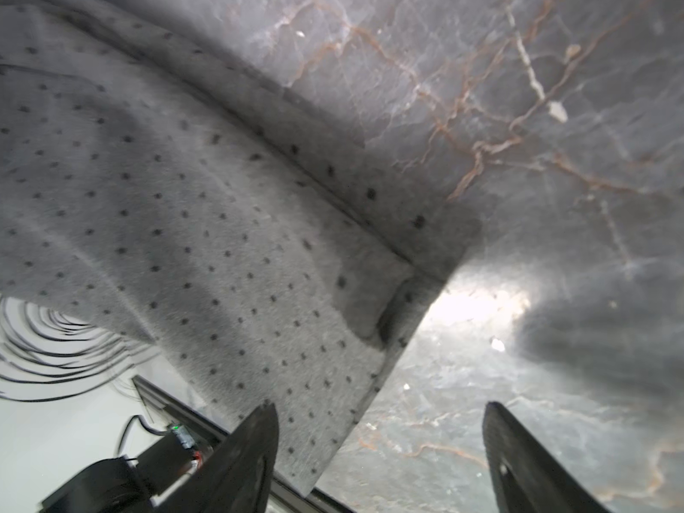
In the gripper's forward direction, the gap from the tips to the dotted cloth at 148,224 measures 10.1 cm.
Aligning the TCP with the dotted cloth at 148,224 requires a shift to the left.
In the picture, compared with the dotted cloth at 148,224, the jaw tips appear lower.
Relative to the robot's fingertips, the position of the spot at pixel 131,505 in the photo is lower.
